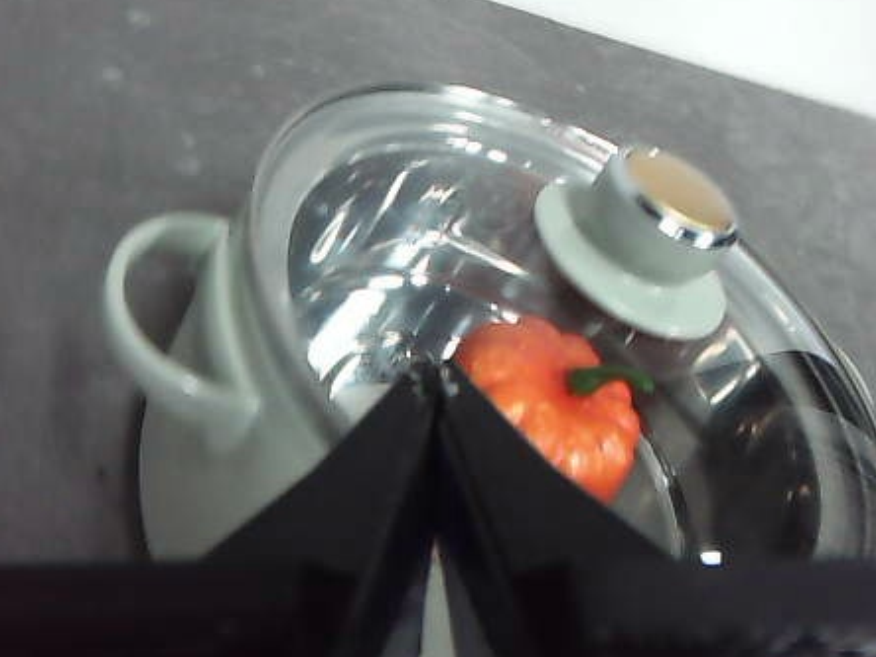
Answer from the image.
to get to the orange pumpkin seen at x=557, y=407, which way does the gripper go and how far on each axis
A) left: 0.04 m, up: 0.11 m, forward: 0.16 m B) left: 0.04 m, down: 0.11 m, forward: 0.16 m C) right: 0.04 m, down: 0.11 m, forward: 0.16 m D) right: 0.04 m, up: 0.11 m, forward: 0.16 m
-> C) right: 0.04 m, down: 0.11 m, forward: 0.16 m
